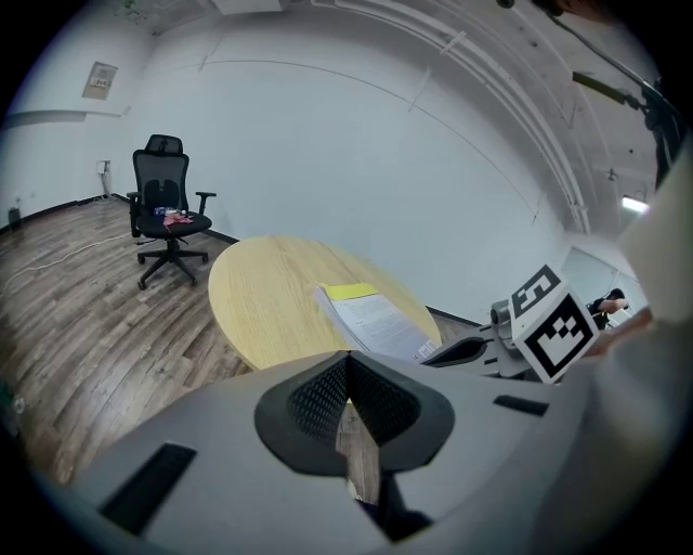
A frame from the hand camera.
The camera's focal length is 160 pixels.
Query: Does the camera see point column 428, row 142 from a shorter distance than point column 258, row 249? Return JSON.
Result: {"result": false}
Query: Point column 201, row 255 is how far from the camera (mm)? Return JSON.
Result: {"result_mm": 1194}
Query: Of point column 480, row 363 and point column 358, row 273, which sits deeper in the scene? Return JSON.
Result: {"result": "point column 358, row 273"}
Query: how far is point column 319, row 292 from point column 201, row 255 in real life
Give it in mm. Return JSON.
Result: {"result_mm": 1547}
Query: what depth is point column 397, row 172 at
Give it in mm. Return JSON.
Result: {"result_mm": 1486}
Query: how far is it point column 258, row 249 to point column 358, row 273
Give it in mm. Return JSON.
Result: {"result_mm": 309}
